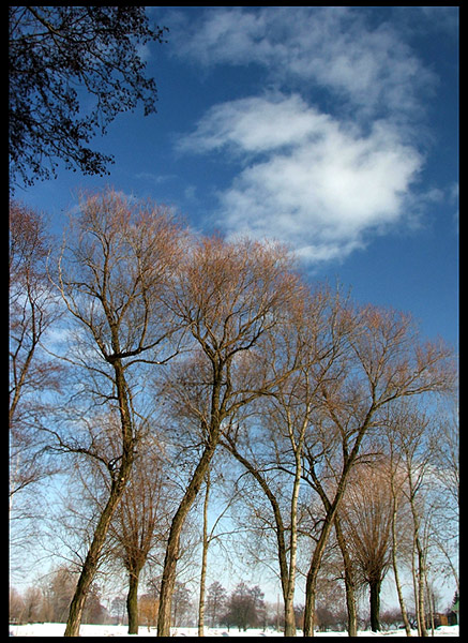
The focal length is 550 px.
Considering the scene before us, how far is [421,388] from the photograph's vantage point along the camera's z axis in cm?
1719

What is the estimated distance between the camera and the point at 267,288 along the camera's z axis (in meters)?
14.8

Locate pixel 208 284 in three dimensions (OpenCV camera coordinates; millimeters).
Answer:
(-664, -955, 14180)

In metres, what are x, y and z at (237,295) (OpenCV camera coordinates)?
(0.09, -0.70, 14.59)

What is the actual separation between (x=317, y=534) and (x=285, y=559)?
2.40 m

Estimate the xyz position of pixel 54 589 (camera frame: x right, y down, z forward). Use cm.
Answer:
(-696, 1038, 2122)

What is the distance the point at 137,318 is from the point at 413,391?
359 inches

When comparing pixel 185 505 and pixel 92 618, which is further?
pixel 92 618

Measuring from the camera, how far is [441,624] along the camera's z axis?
28.3 meters

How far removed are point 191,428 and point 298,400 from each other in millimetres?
3554

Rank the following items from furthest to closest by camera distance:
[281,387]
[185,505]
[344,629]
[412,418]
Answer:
1. [344,629]
2. [412,418]
3. [281,387]
4. [185,505]

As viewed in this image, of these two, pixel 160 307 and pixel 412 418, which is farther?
pixel 412 418

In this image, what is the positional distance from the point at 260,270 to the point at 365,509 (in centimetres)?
1362

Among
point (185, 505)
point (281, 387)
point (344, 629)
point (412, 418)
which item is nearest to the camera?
point (185, 505)

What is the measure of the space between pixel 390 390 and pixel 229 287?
650 cm

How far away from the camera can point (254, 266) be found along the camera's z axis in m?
14.9

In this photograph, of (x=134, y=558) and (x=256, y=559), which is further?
(x=134, y=558)

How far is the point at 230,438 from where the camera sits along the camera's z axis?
53.2ft

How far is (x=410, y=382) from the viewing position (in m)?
17.2

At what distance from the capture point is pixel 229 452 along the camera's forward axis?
53.6 feet

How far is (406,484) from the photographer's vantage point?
19781 mm

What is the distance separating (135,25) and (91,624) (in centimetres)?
2190

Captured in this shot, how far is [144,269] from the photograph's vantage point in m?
13.3
